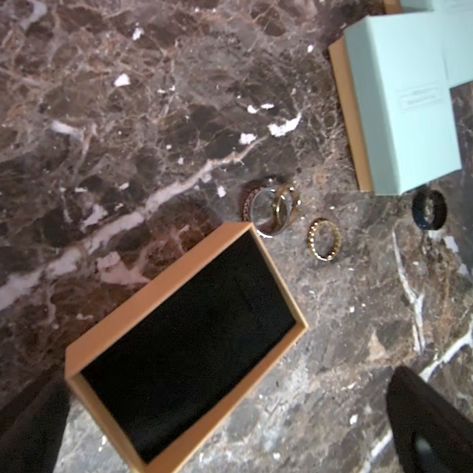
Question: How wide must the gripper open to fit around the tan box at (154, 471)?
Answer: 5.1 centimetres

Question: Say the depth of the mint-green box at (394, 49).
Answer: 16.1 centimetres

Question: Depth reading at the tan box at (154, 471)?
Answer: 10.7 centimetres

